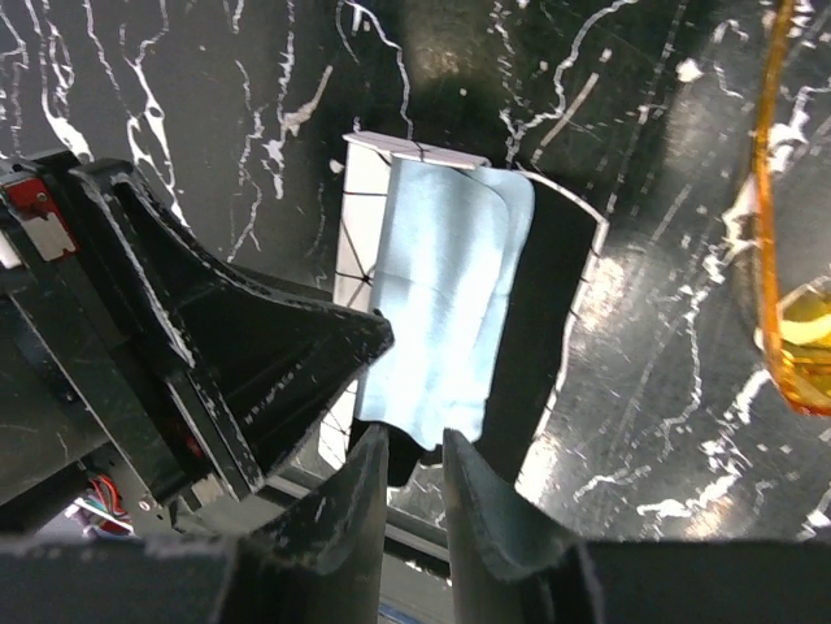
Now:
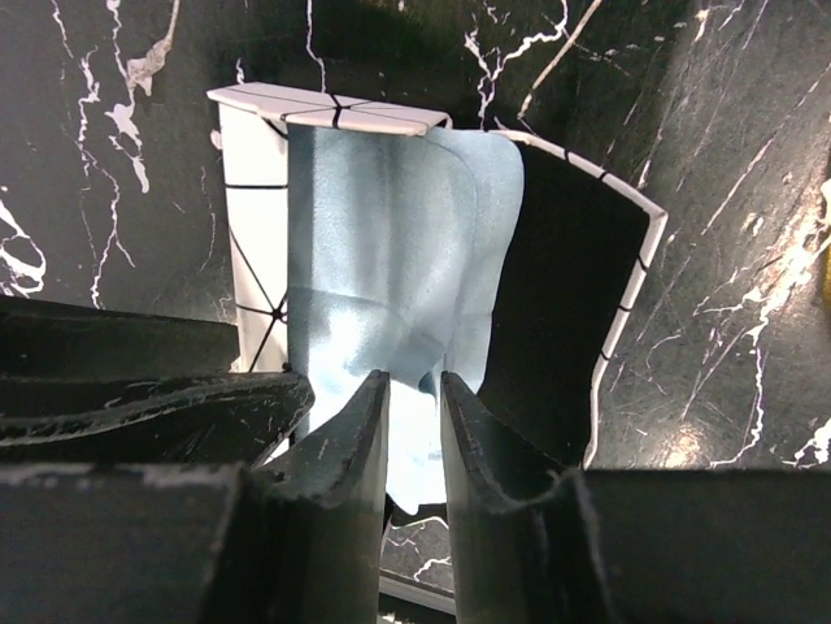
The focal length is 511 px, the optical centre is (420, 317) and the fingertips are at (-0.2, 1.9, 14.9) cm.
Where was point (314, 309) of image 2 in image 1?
[388, 288]
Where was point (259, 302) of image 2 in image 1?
[354, 270]
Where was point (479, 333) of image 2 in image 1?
[499, 307]
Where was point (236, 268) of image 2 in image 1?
[341, 246]
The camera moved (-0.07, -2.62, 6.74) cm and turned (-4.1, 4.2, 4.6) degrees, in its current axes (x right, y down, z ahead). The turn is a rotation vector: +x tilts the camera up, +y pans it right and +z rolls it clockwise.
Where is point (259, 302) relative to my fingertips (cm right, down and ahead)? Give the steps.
In image 1: (354, 270)
Lens distortion: small
Corrected for the turn = (354, 270) rotated by (4.1, -4.2, -4.6) degrees = (310, 239)
Shift in y = 239 - 302 = -63 px
Pixels from centre = 239 - 317 = -78 px
Depth = (focal length × move down - pixels from centre × move ahead) / shift = (511 × (-2.62) - (-78) × 6.74) / (-63) = (-1338.82 - (-525.72)) / (-63) = -813.1 / (-63) = 12.9 cm
Right of the camera = (x - centre x) × depth / focal length = (259 - 420) × 12.9 / 511 = -4.1 cm
Down from the camera = (y - centre y) × depth / focal length = (302 - 317) × 12.9 / 511 = -0.4 cm
Offset = (right, down, depth) - fingertips = (-4.1, -0.4, 12.9) - (-0.2, 1.9, 14.9) = (-3.9, -2.3, -2.0) cm
Between the fingers? no
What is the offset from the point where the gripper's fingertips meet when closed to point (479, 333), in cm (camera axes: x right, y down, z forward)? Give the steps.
In image 1: (499, 307)
Lens distortion: small
Corrected for the turn = (499, 307) rotated by (4.1, -4.2, -4.6) degrees = (459, 266)
Shift in y = 266 - 333 = -67 px
Pixels from centre = 266 - 317 = -51 px
Depth = (focal length × move down - pixels from centre × move ahead) / shift = (511 × (-2.62) - (-51) × 6.74) / (-67) = (-1338.82 - (-343.74)) / (-67) = -995.08 / (-67) = 14.9 cm
Right of the camera = (x - centre x) × depth / focal length = (479 - 420) × 14.9 / 511 = 1.7 cm
Down from the camera = (y - centre y) × depth / focal length = (333 - 317) × 14.9 / 511 = 0.5 cm
Offset = (right, down, depth) - fingertips = (1.7, 0.5, 14.9) - (-0.2, 1.9, 14.9) = (1.9, -1.4, 0.0) cm
Between the fingers? maybe
